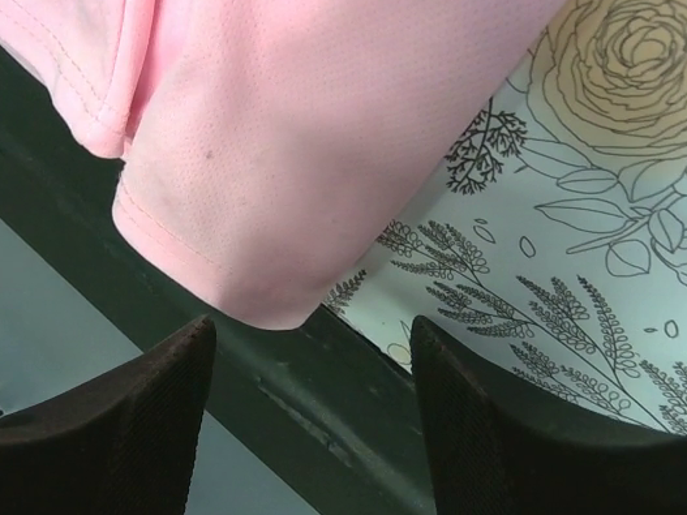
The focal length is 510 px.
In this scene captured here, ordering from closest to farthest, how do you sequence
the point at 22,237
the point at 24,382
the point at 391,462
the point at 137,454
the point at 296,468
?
the point at 137,454, the point at 391,462, the point at 296,468, the point at 22,237, the point at 24,382

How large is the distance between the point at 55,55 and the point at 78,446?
145 millimetres

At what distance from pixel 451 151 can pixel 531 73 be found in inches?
0.94

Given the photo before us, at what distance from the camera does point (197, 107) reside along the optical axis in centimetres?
12.2

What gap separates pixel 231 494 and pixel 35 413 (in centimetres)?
24.9

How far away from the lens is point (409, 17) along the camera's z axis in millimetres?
98

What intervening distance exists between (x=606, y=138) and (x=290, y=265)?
0.268ft

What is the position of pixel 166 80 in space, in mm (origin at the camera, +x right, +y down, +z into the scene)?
(-44, -44, 125)

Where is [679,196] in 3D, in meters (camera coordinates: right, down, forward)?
(0.064, -0.012, 0.100)

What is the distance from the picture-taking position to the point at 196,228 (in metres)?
0.139

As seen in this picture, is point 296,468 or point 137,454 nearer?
point 137,454

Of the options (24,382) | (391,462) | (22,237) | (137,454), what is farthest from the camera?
(24,382)

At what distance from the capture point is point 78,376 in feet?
1.096

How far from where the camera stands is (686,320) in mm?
111

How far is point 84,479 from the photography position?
6.5cm

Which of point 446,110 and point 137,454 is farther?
point 446,110

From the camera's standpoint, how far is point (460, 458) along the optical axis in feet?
0.323

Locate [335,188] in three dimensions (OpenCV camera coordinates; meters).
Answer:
(-0.002, -0.017, 0.127)

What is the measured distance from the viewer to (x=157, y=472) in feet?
0.306

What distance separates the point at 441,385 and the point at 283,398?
11.3 cm

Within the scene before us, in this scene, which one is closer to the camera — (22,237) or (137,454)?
(137,454)

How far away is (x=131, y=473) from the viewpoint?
0.081 m

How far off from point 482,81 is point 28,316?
0.336 meters
